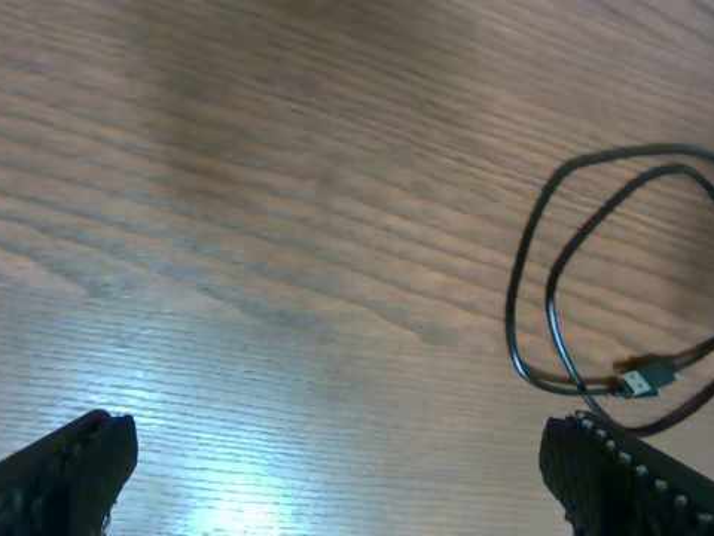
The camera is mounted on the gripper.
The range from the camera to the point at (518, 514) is 28.5 cm.
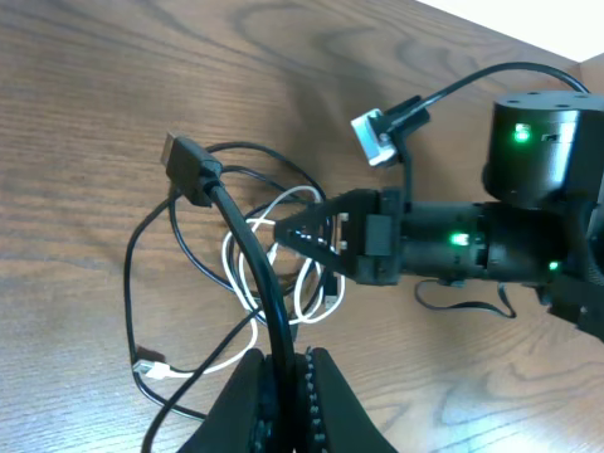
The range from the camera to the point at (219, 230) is 37.8 cm.
